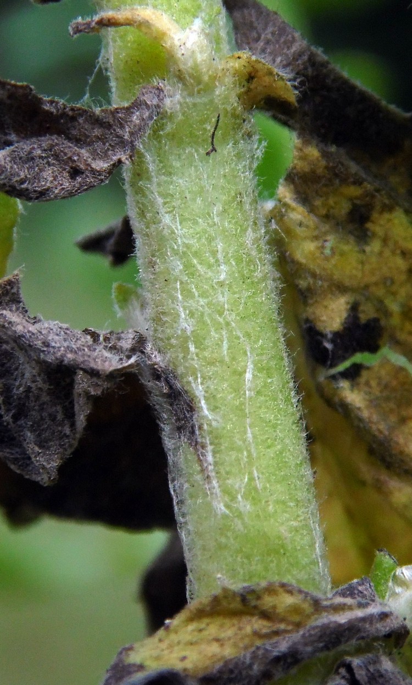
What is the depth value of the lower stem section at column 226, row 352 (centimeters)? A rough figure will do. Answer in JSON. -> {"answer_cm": 9}
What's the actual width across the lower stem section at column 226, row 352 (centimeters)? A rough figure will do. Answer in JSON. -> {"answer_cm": 1}
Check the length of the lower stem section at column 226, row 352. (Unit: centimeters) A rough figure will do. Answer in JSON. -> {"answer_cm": 5}
